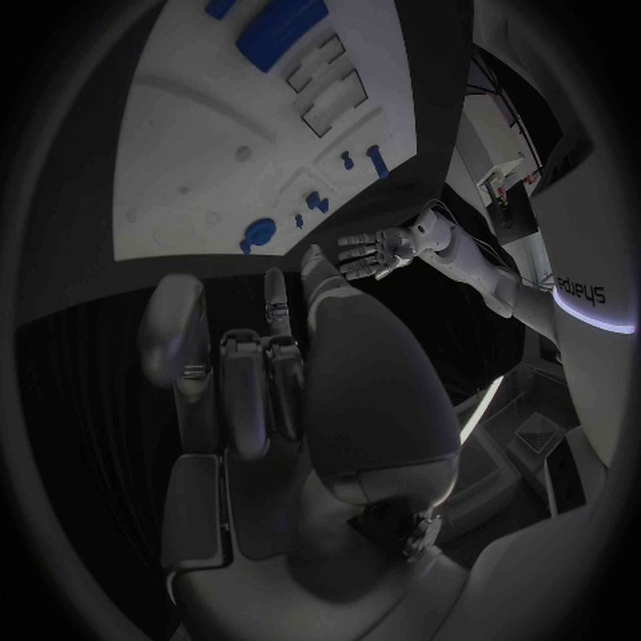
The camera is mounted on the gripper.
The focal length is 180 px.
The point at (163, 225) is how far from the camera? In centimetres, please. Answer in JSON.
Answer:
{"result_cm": 18}
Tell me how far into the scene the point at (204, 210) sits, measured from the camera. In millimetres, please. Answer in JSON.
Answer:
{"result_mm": 205}
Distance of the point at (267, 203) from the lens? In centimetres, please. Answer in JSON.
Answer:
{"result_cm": 27}
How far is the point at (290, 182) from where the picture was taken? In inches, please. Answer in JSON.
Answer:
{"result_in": 10}
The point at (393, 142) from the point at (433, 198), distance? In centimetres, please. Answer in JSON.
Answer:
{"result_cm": 43}
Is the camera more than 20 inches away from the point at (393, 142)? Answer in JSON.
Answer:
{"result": false}
